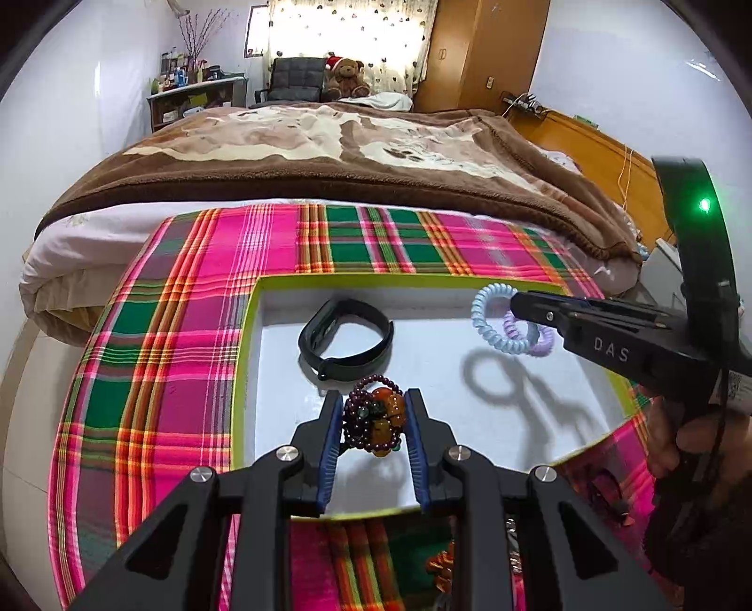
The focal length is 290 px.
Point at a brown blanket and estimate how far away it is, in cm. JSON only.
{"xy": [452, 143], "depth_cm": 107.4}
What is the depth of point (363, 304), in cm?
20.6
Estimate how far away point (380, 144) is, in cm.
79.4
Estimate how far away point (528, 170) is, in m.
0.978
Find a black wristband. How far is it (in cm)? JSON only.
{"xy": [351, 368], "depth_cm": 16.8}
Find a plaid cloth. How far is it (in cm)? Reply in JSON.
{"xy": [155, 395], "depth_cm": 14.6}
